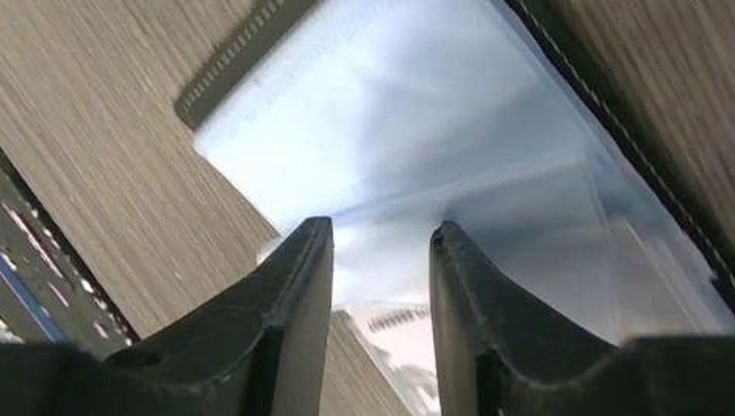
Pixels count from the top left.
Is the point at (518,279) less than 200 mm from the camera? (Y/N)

Y

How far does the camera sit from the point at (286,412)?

87 mm

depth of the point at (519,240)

140 mm

